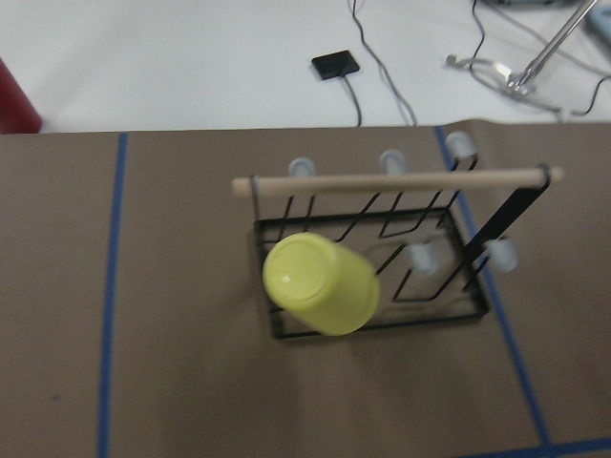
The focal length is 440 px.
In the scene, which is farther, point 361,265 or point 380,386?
point 380,386

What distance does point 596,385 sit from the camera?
0.43 meters

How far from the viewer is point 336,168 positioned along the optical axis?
52.9 cm

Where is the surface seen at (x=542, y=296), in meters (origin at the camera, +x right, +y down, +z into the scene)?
(0.249, 0.069, 0.465)

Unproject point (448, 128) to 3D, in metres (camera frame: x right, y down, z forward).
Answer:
(0.180, -0.130, 0.560)

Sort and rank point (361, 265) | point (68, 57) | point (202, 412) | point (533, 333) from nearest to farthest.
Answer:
point (361, 265), point (202, 412), point (533, 333), point (68, 57)

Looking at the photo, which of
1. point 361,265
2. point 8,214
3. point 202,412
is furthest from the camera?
point 8,214

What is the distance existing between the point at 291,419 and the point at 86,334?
0.22m

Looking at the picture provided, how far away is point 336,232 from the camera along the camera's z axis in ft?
1.61

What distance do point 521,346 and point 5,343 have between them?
50.8 cm

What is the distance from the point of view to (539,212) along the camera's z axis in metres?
0.51

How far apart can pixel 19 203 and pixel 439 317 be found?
478 mm

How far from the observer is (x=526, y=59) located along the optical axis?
0.79 m

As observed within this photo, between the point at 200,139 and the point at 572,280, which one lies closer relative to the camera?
the point at 572,280

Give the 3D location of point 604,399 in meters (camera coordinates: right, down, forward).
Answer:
(0.285, 0.161, 0.420)

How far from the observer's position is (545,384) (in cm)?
42.5

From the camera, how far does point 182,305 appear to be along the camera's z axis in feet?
1.48

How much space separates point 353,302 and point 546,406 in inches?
9.40

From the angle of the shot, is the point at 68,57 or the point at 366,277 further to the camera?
the point at 68,57

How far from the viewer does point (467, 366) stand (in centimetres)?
43.1

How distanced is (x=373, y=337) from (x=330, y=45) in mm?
538

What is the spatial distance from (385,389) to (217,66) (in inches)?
22.45

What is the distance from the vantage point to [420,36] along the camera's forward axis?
0.79 metres
